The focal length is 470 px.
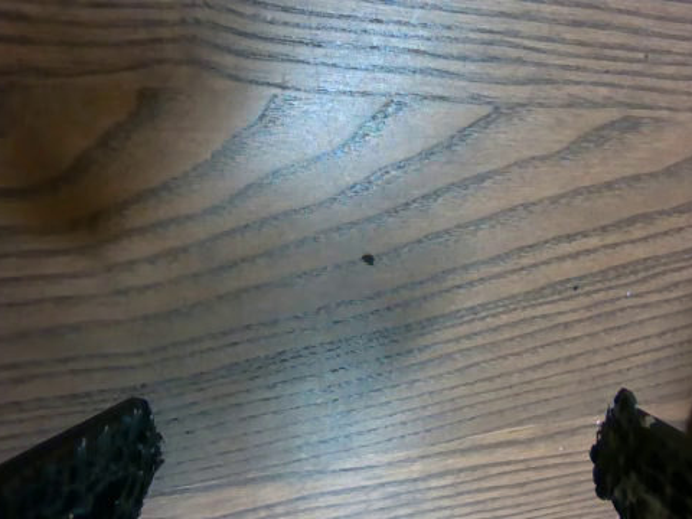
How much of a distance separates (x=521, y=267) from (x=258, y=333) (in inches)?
3.48

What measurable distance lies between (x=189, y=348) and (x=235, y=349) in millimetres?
13

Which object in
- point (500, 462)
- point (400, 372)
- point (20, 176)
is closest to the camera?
point (20, 176)

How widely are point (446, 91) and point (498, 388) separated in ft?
0.351

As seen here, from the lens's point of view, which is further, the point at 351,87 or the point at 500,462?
the point at 500,462

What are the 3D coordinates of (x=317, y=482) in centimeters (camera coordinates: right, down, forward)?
(-1.0, 7.8, 16.5)

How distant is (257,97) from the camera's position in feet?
0.400

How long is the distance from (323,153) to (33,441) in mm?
115

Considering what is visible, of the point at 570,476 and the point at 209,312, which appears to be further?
the point at 570,476

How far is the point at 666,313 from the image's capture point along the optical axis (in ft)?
0.581

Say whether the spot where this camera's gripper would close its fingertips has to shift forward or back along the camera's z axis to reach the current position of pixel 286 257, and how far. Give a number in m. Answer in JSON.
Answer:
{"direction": "forward", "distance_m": 0.042}

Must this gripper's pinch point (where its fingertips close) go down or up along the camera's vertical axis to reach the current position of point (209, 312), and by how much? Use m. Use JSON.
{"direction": "up", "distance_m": 0.019}

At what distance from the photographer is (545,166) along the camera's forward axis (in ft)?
0.476

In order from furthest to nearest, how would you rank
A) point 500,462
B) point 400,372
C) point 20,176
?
point 500,462, point 400,372, point 20,176

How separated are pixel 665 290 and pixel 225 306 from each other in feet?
0.538

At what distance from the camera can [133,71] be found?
4.52 inches

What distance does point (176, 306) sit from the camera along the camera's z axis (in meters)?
0.135

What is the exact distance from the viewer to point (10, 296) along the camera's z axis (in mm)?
125

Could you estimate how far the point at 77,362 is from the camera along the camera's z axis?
0.134 metres

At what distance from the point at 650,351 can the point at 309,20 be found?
17.8 cm

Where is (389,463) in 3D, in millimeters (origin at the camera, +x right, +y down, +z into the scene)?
(16, 74, 169)

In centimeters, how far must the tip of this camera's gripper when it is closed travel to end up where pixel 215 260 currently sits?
6.7

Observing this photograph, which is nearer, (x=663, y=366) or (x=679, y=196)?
(x=679, y=196)

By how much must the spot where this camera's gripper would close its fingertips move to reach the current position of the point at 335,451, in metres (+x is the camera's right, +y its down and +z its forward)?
(-0.011, 0.032, 0.067)

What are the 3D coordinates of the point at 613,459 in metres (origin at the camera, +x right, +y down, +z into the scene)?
(0.055, 0.041, 0.091)

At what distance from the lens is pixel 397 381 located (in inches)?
6.24

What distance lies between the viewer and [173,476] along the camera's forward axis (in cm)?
15.1
